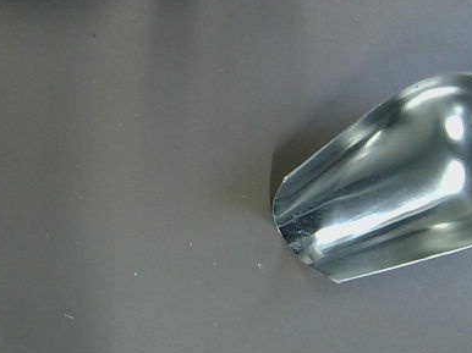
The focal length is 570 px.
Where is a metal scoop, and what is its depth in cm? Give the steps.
Pixel: (442, 166)
Edges: (397, 95), (444, 254)
Apparent size = √((444 - 397)² + (254 - 95)²) = 166 px
Real size ≈ 9.8 cm
Distance from the camera = focal length · real size / apparent size = 570 · 9.8 / 166 = 33.7 cm
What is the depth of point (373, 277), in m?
0.35
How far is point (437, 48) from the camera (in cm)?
34.8
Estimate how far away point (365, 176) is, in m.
0.34
